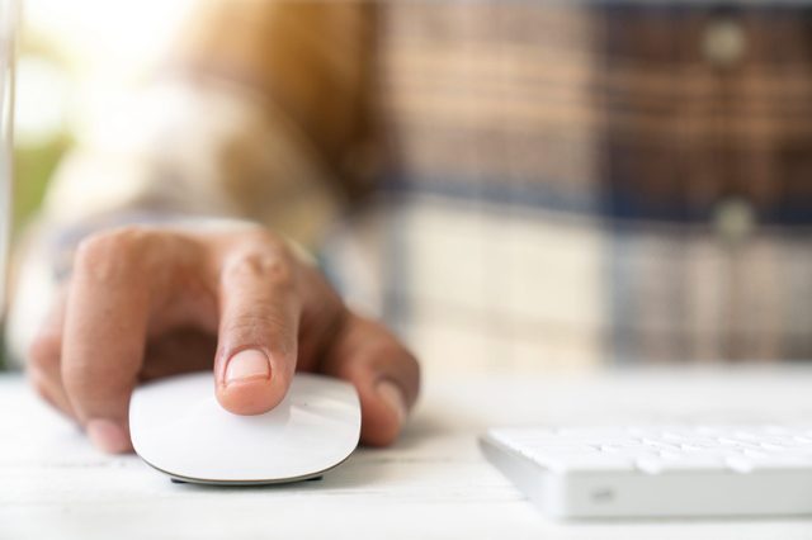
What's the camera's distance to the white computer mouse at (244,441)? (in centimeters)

34.8

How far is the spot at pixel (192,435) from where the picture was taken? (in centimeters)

35.1

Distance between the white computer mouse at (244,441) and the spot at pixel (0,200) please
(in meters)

0.089

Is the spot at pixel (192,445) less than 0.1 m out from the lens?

No

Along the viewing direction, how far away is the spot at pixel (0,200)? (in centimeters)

36.4

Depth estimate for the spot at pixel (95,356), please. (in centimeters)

39.1

